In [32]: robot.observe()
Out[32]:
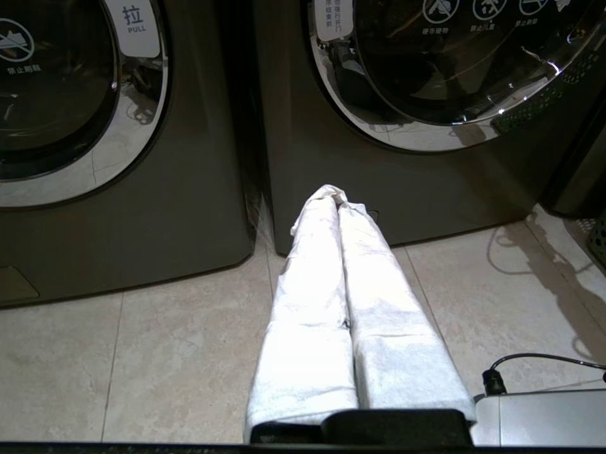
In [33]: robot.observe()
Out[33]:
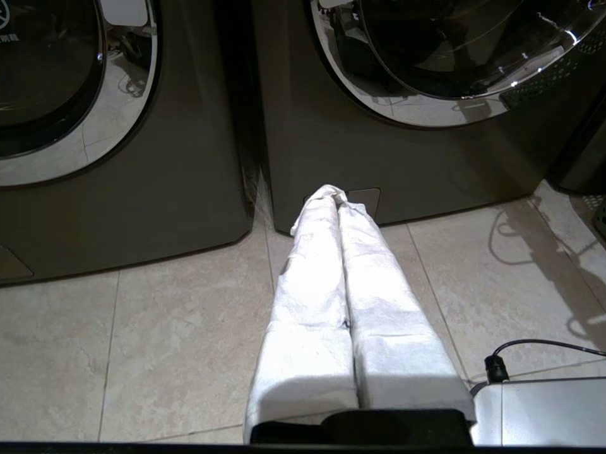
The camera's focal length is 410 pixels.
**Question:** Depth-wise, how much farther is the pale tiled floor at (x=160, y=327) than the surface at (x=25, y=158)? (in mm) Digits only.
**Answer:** 243

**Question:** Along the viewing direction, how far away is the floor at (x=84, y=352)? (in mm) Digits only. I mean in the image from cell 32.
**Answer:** 886

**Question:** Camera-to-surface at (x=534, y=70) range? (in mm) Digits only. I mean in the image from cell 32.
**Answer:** 744

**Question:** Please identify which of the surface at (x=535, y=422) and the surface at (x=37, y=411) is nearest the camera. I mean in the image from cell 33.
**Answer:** surface at (x=535, y=422)

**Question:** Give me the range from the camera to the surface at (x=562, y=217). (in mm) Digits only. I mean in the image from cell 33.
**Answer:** 1041

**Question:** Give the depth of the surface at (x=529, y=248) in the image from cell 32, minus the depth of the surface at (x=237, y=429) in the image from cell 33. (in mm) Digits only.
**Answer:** 312

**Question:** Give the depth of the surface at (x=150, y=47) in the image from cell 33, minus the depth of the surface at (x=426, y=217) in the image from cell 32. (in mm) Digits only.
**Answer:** -420

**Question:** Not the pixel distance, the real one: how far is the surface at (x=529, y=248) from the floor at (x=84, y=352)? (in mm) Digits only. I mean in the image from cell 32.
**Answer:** 1094

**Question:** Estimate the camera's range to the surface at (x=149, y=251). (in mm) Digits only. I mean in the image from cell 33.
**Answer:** 929

